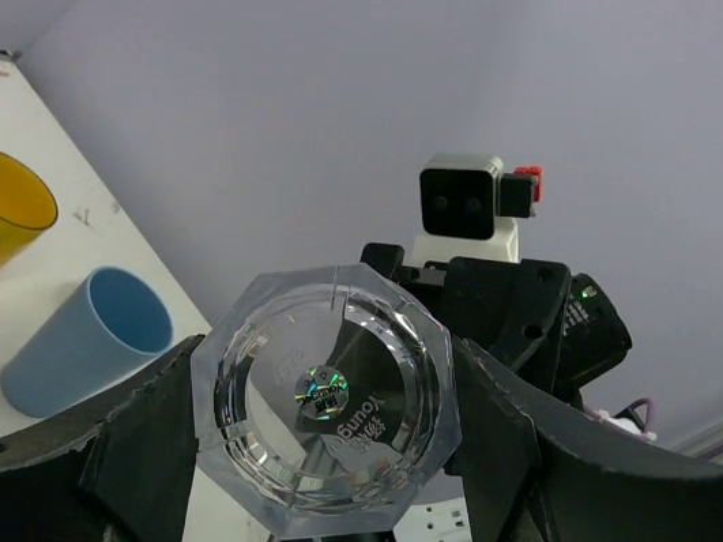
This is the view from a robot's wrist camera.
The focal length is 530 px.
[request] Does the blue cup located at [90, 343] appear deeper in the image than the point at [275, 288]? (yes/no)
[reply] yes
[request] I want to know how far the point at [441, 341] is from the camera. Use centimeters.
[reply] Somewhere near 12.7 cm.
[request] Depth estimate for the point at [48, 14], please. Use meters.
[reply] Around 0.746 m.
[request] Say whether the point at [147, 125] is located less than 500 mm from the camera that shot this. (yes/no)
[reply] no
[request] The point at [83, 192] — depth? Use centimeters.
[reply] Looks like 69.5 cm.
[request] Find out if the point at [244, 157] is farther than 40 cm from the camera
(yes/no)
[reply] yes
